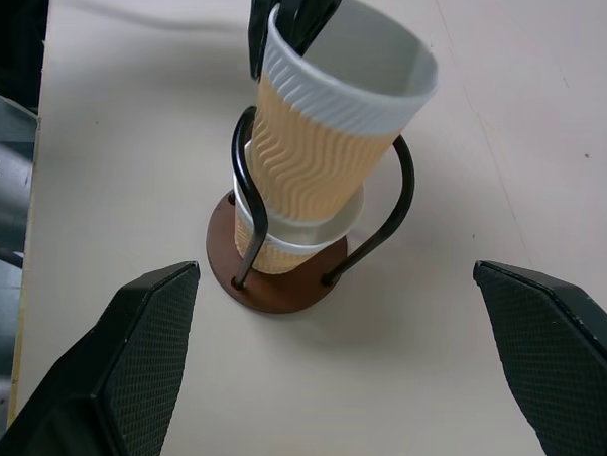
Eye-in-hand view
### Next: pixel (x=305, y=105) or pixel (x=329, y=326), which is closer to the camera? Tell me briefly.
Pixel (x=305, y=105).

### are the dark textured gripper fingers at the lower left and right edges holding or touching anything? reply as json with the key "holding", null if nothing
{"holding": null}

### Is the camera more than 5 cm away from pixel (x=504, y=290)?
Yes.

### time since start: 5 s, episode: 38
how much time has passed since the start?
5 s have passed since the start.

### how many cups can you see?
two cups

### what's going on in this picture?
a tan and white ripple-textured cup is tilted over another one that sits in a brown round holder with black curved arms, on a pale surface.

